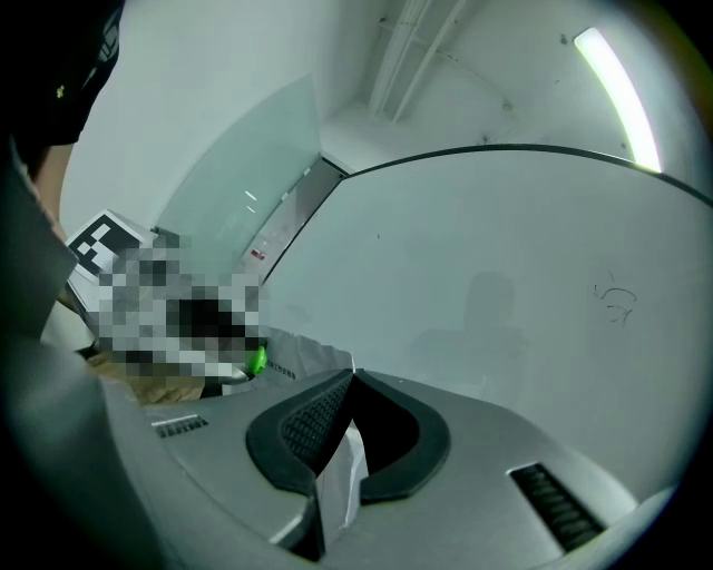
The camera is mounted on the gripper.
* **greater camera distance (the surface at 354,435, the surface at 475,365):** surface at 354,435
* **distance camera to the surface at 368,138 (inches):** 61.6
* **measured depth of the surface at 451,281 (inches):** 6.6
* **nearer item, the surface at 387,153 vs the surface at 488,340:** surface at 488,340
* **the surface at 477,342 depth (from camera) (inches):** 4.9
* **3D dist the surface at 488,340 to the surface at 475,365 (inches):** 1.0
